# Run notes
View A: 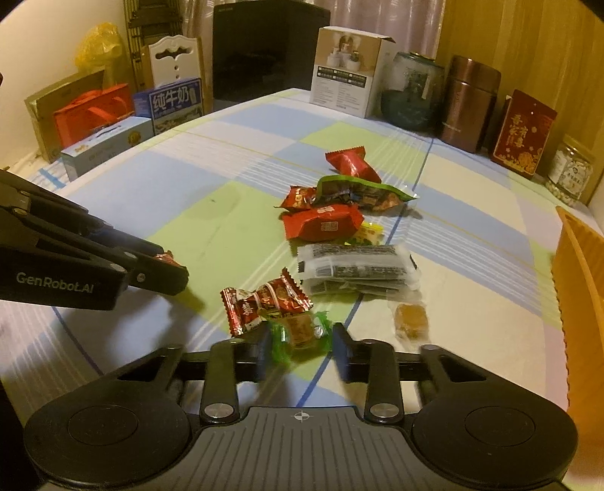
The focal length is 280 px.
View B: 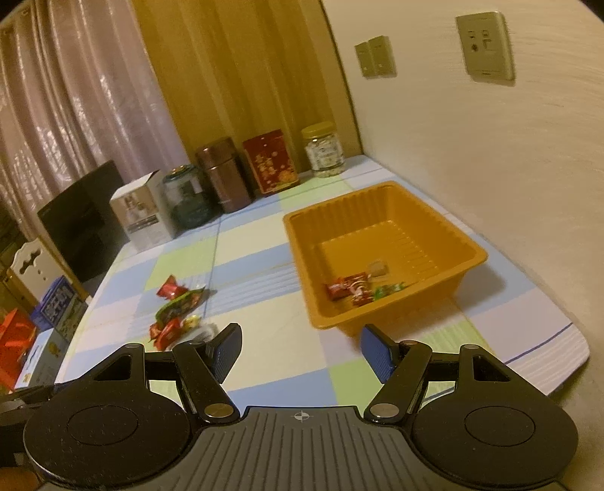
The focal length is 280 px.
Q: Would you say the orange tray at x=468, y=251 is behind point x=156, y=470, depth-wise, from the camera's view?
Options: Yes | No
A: Yes
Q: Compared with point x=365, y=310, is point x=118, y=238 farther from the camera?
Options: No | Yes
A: Yes
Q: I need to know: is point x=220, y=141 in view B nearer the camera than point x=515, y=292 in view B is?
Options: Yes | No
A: No
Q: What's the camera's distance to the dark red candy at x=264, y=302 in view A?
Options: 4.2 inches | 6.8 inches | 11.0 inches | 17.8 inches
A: 6.8 inches
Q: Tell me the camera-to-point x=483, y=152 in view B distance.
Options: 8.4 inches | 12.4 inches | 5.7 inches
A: 12.4 inches
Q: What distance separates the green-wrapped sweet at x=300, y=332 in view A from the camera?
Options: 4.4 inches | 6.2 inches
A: 6.2 inches
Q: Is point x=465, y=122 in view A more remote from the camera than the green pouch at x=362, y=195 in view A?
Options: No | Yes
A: Yes
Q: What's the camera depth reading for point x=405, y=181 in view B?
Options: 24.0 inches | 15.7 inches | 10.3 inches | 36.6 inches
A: 24.0 inches
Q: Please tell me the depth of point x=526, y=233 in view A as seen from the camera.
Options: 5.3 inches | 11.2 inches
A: 11.2 inches
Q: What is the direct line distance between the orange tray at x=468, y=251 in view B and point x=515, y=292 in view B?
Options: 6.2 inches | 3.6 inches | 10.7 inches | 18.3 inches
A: 3.6 inches
